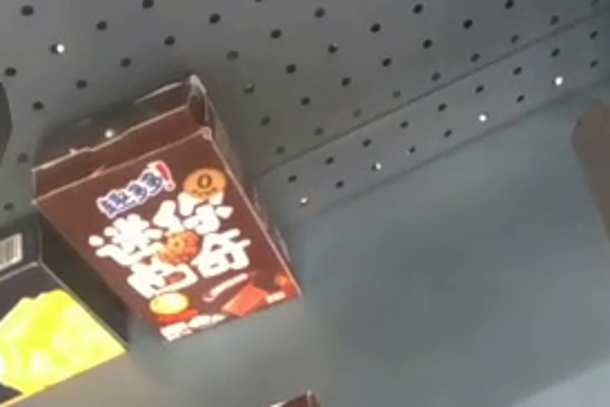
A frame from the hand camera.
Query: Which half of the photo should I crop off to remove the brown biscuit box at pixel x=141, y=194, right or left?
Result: left
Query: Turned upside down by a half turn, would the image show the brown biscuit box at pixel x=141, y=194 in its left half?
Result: no
